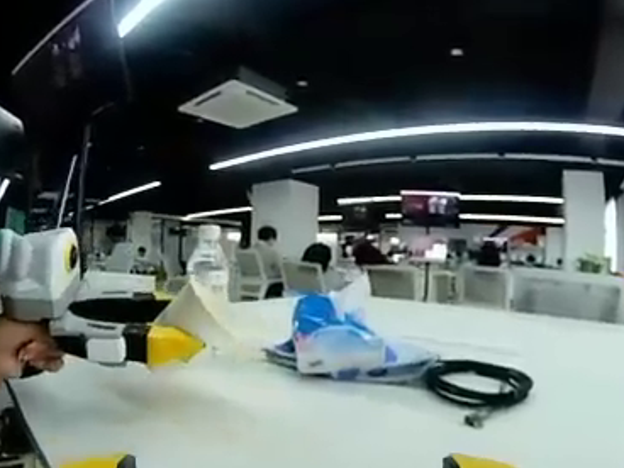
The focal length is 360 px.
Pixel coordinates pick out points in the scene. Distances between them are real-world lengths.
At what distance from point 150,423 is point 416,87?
423.7 cm

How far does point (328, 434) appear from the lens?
256mm

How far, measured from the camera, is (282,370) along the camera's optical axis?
0.42 m

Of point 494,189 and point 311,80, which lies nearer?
point 311,80

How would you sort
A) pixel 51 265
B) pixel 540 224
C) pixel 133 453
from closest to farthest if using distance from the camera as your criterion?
pixel 133 453 → pixel 51 265 → pixel 540 224

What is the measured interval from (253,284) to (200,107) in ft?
6.82

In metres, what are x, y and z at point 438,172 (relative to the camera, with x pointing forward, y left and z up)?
(5.334, -1.947, 1.006)

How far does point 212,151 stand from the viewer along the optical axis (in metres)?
5.10

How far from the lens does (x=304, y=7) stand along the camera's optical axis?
261.3cm

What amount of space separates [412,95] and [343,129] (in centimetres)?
113.5

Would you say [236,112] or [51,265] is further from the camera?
[236,112]

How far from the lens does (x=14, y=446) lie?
1022 millimetres

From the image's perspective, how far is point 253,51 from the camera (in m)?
3.20

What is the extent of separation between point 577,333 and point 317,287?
235.4 centimetres

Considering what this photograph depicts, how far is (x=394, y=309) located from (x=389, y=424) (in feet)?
2.47

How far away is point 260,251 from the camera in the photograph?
3.84m

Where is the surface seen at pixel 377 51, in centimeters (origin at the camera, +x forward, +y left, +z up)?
(324.3, -66.7, 183.4)

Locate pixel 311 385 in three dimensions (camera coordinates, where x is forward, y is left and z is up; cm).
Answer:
(37.3, -0.1, -16.6)

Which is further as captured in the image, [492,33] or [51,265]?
[492,33]

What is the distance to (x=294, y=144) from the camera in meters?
4.79

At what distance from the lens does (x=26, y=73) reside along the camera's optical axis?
84.7cm

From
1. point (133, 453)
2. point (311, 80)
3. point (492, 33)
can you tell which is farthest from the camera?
point (311, 80)

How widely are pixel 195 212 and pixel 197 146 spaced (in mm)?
1004
